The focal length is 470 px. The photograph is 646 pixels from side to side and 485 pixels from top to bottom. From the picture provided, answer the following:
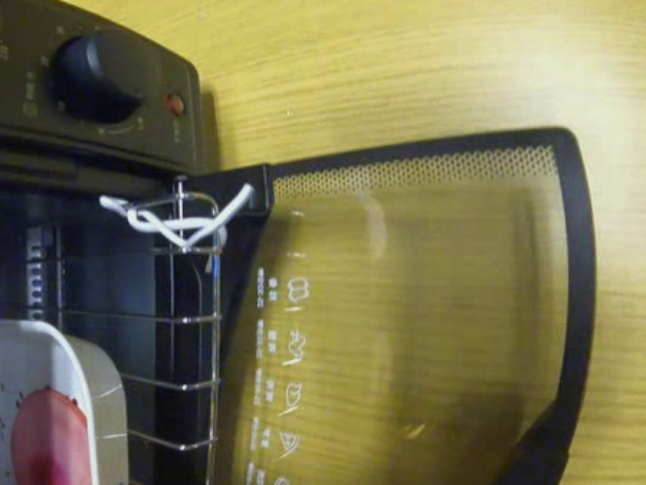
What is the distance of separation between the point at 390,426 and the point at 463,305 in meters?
0.063

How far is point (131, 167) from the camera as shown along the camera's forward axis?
159mm

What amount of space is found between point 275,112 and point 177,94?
47mm

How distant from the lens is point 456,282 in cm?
18.0

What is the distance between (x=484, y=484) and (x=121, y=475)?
0.144 metres

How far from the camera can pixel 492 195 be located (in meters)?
0.177

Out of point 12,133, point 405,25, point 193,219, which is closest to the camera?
point 12,133

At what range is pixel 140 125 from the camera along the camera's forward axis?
0.526 feet

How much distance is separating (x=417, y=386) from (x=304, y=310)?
0.061 meters

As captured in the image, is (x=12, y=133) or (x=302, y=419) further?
(x=302, y=419)

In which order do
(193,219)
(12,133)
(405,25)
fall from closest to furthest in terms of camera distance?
1. (12,133)
2. (193,219)
3. (405,25)

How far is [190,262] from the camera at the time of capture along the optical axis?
0.558 ft

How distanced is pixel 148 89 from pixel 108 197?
47 mm

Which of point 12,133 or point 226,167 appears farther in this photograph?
point 226,167

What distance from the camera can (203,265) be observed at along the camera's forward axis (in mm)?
169

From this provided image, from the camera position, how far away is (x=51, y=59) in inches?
4.95

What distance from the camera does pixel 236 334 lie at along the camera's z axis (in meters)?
0.213

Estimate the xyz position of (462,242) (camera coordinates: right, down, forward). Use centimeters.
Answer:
(5.6, -0.2, 18.1)

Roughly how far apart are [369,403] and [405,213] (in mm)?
88

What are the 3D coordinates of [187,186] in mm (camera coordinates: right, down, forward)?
(-51, -25, 177)

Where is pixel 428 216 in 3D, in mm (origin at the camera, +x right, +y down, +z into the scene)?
(43, -12, 186)

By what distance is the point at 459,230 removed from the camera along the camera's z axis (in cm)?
18.1
